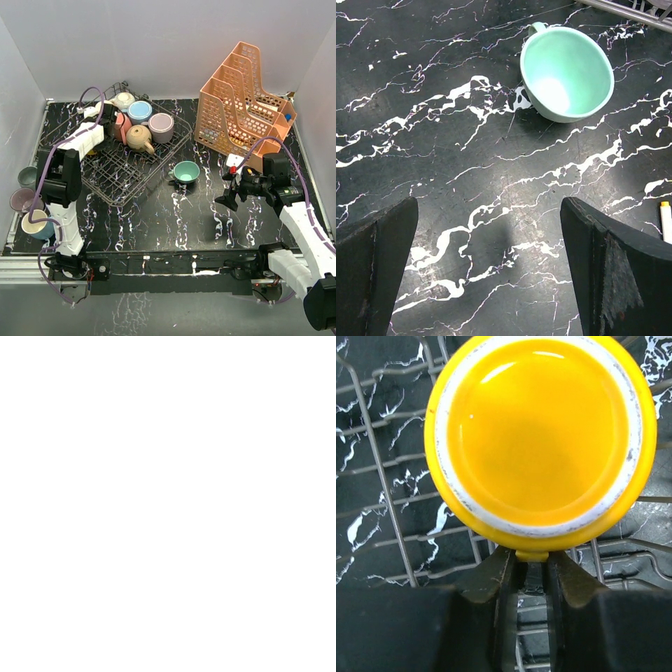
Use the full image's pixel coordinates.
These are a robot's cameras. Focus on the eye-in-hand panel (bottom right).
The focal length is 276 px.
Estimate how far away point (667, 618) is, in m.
0.03
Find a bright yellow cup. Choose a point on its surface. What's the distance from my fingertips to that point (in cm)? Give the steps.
Where the fingertips would meet: pixel (532, 540), depth ≈ 14.9 cm
Bright yellow cup: pixel (540, 441), depth ≈ 10.7 cm
Ahead = object depth - fingertip depth = 10.7 - 14.9 = -4.2 cm
Right of the fingertips ≈ 0.4 cm
Down from the fingertips ≈ -4.4 cm
Distance = √(ahead² + right² + down²) = √((-4.2)² + 0.4² + (-4.4)²) = 6.1 cm
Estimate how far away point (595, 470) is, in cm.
10.4
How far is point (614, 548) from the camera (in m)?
0.19
